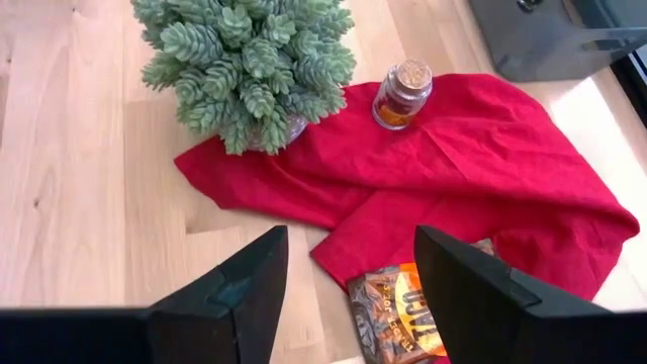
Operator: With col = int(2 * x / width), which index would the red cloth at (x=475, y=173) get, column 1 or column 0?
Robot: column 1
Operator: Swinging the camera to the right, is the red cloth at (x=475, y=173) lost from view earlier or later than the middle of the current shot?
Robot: later
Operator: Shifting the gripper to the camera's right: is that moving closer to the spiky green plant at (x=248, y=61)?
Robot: no
